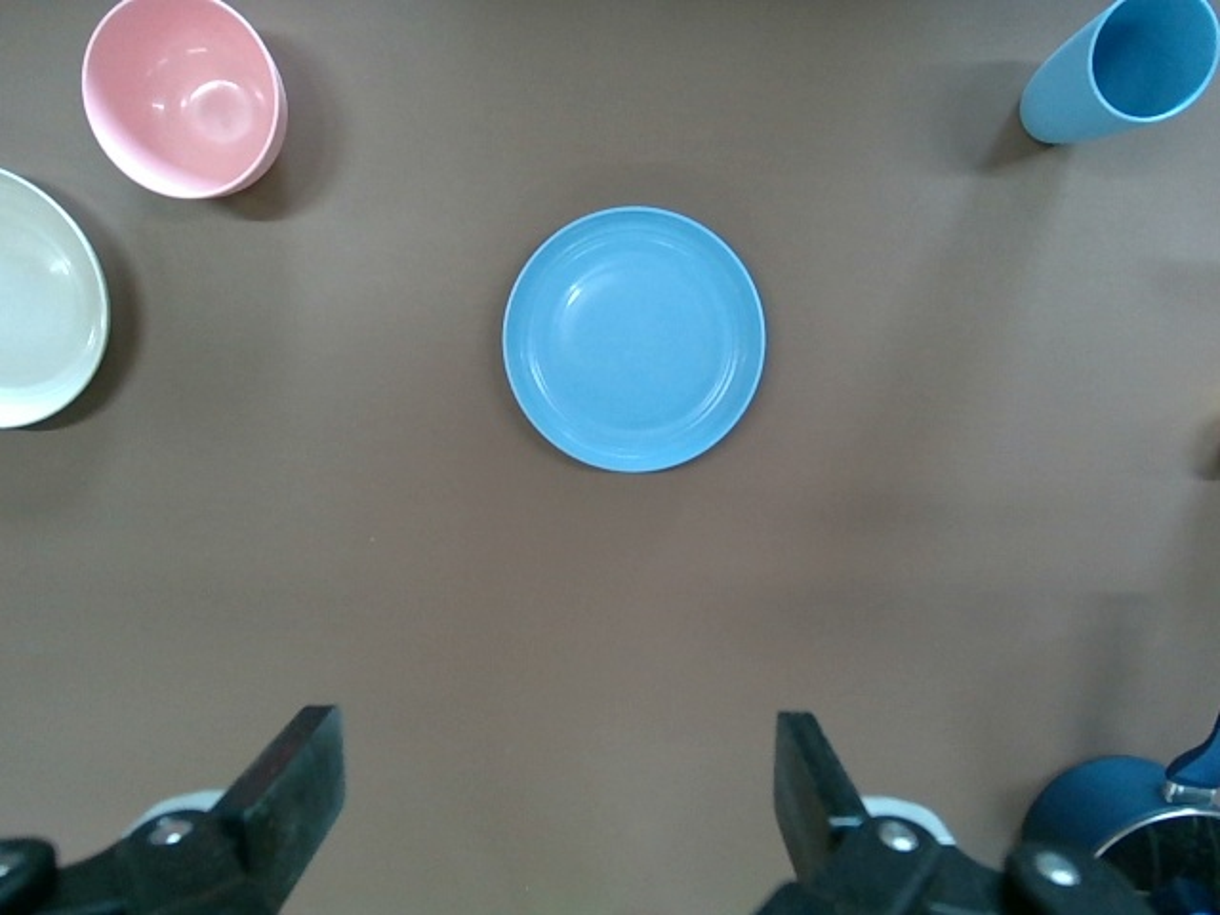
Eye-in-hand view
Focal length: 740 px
Prompt: Please tell me the depth of the blue cup @ (1137, 65) as seen from the camera.
Response: 19.9 inches

Prompt: I want to know how far the blue plate @ (633, 319) is from the blue cup @ (1137, 65).
Response: 15.3 inches

Prompt: would the blue plate be more than 20 inches across
Response: No

